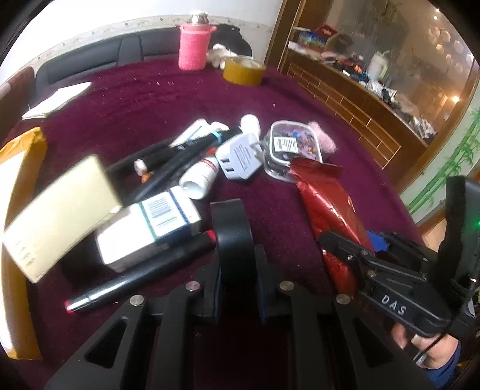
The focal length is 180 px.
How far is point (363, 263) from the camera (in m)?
0.10
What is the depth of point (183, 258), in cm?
12.8
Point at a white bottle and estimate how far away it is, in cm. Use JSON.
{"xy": [197, 180], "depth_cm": 15.2}
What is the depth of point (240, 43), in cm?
108.3
